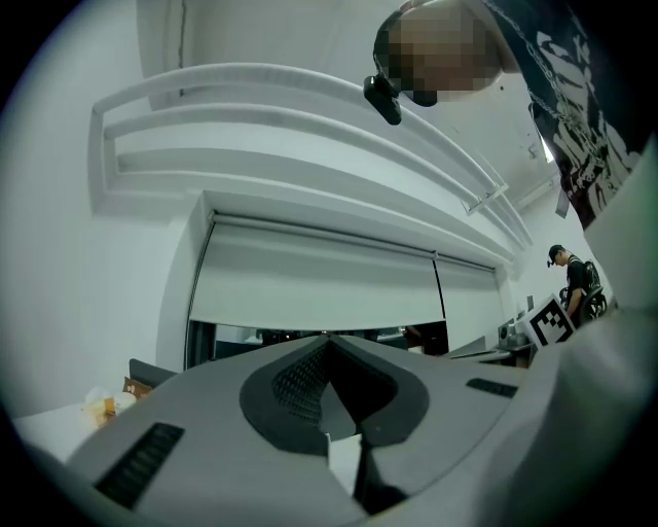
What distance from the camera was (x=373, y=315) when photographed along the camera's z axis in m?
0.91

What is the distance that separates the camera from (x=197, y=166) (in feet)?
2.14

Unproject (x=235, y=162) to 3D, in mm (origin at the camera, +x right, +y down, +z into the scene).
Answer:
(-507, -552, 692)

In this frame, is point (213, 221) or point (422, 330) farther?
point (422, 330)

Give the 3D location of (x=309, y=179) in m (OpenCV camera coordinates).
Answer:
(-0.106, -0.483, 0.839)

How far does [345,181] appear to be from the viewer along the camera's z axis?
0.87 m

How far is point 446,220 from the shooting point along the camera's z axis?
115.2cm

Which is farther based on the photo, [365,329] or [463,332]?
[463,332]

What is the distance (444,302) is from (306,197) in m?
1.38

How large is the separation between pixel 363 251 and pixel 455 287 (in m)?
1.09

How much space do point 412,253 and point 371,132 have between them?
3.076 feet

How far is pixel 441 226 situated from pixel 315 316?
129.5 centimetres

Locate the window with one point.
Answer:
[309,335]

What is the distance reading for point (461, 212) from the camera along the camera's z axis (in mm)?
1172

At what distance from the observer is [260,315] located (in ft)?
2.35

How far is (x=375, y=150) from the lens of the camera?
2.241 feet

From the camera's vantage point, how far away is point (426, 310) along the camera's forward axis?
105.2 cm

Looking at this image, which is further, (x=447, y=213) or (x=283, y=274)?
(x=447, y=213)
